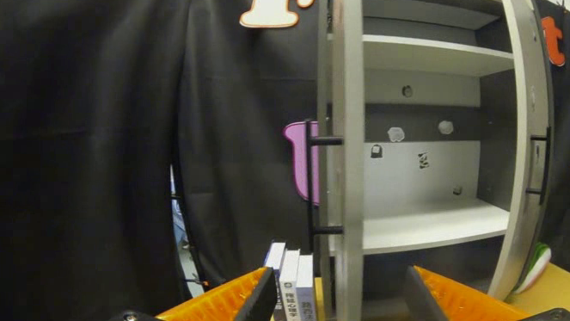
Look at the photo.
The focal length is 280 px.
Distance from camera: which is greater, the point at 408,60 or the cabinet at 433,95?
The cabinet at 433,95
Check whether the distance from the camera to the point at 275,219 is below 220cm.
Yes
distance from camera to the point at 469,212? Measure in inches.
Approximately 23.8in
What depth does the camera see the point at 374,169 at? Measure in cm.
Approximately 75.7cm
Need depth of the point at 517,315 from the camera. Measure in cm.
Approximately 6.3cm
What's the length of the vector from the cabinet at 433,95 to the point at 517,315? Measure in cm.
Approximately 78.5cm
